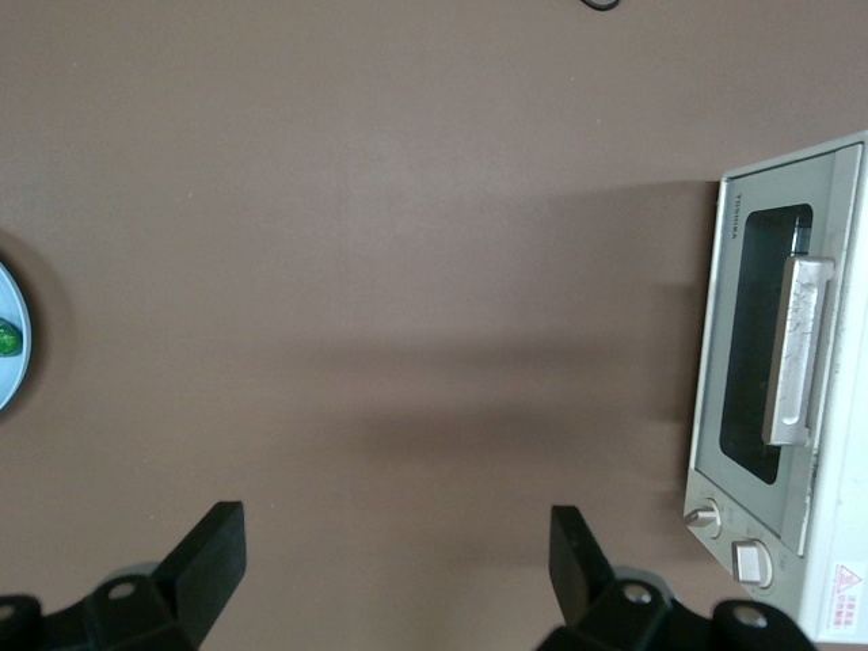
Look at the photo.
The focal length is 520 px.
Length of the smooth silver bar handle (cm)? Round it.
Maybe 13 cm.
